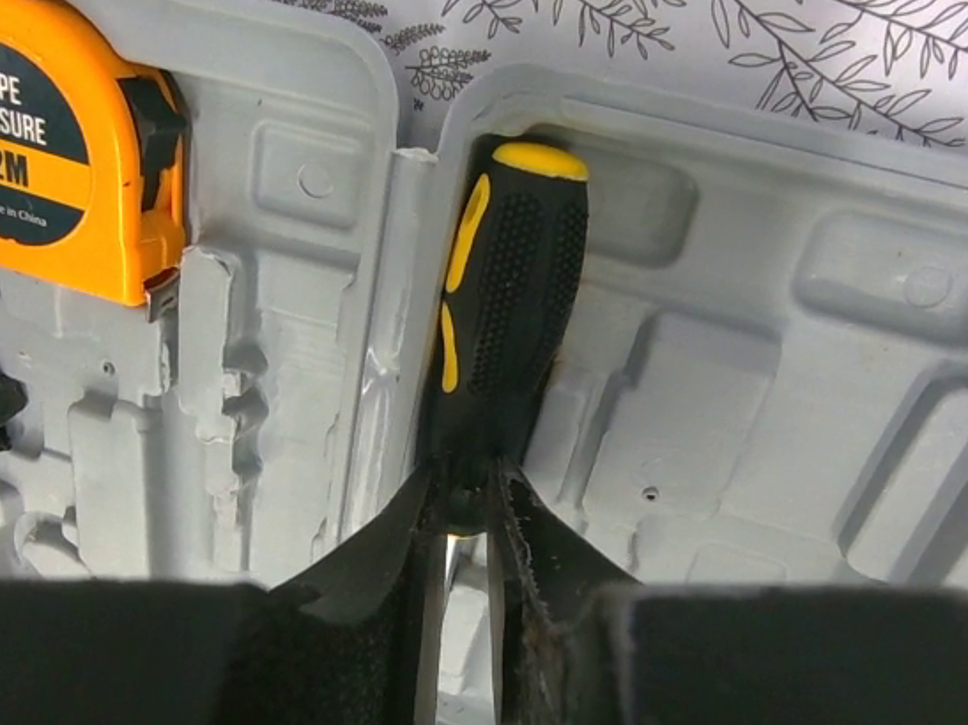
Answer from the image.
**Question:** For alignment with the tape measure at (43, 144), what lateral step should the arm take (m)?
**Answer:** That's 0.085 metres left.

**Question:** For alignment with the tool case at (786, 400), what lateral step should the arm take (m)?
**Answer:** That's 0.064 metres right.

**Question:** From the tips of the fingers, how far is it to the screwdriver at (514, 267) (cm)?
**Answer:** The screwdriver at (514, 267) is 4.8 centimetres away.

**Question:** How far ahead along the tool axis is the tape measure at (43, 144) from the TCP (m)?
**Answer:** It's 0.042 metres.

